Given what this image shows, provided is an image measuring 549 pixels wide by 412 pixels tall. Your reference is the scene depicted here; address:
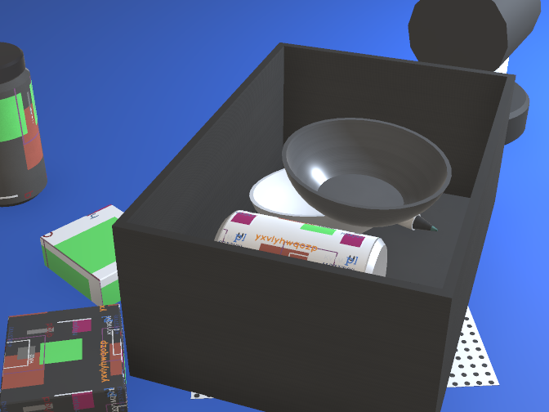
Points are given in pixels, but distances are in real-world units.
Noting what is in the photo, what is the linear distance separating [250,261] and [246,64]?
0.554m

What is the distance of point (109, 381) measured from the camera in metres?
0.528

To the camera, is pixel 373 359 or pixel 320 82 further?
pixel 320 82

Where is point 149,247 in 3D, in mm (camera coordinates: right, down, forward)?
(-74, 24, 506)

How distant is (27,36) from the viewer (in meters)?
1.073

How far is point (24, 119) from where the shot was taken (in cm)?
71.1

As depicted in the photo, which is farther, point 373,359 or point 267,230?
point 267,230

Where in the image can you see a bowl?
[365, 170]

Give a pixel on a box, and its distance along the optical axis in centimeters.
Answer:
[64,361], 54.3 centimeters

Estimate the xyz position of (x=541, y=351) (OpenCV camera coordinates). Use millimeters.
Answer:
(183, 100, 593)

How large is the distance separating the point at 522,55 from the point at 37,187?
1.954 feet

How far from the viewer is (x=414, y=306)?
0.463 metres

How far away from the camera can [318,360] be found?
507mm

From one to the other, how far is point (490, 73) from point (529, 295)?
0.588ft

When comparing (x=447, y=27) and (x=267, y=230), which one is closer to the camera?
(x=267, y=230)

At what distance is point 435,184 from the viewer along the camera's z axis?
23.52 inches

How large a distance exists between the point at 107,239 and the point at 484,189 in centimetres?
28.2

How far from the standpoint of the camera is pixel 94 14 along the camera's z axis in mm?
1139

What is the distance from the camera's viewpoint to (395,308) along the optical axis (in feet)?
1.535
